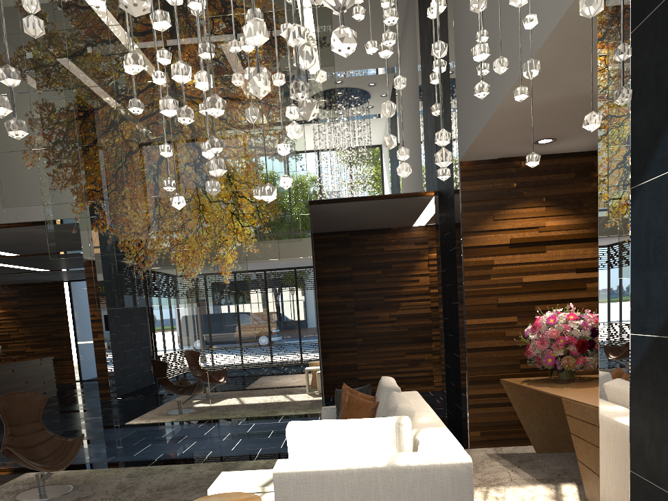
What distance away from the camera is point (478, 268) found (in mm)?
5875

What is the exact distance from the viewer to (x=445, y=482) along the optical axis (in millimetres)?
2833

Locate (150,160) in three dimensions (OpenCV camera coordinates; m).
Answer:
(-1.92, -0.91, 6.54)

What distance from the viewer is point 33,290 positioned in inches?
641

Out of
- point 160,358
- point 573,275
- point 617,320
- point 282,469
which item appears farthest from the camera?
point 160,358

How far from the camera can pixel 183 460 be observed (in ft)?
19.6

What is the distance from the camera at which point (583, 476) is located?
13.2 ft

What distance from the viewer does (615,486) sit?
241cm

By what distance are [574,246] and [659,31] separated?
3.88 m

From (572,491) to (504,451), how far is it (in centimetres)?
134

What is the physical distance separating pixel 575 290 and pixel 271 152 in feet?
11.0

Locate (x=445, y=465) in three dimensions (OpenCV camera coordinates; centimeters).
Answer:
(57, 107, 285)

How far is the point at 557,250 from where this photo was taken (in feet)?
19.2

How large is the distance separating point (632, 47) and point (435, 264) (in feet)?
25.7

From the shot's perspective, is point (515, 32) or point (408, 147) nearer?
point (515, 32)

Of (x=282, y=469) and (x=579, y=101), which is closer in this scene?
(x=282, y=469)

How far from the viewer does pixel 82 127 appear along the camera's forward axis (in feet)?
21.6

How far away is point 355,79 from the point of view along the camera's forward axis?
7497mm

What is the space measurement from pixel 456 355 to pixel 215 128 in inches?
136

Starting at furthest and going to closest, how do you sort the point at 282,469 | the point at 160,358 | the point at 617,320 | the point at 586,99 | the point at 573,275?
the point at 160,358, the point at 573,275, the point at 586,99, the point at 282,469, the point at 617,320

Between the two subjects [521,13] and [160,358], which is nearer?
[521,13]

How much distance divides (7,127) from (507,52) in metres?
3.67

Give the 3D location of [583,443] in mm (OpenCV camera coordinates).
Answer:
(1736, 1313, 3930)
